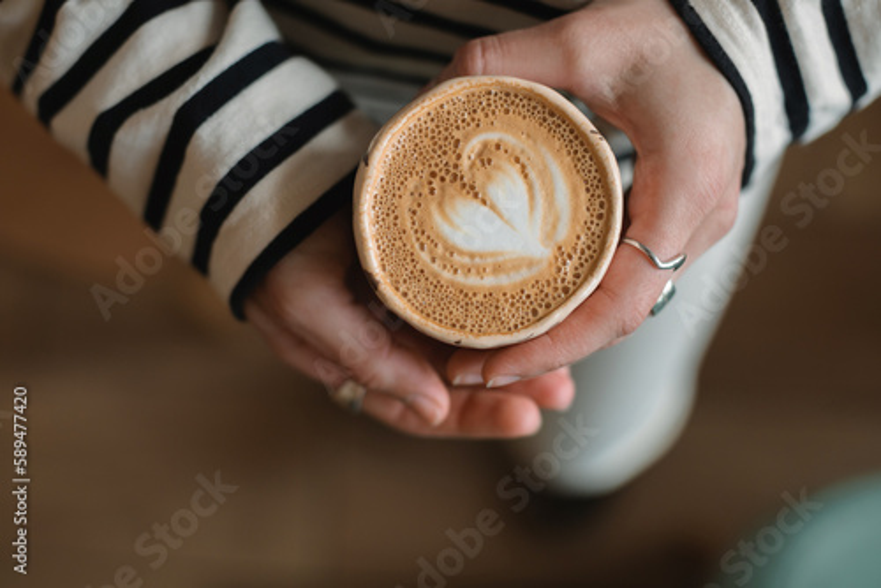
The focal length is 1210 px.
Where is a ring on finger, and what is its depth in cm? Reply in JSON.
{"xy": [659, 266], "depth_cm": 36.2}
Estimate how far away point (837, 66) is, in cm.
37.5
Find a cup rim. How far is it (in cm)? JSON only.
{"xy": [370, 245], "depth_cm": 35.4}
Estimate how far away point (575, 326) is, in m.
0.36
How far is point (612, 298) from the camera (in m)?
0.36
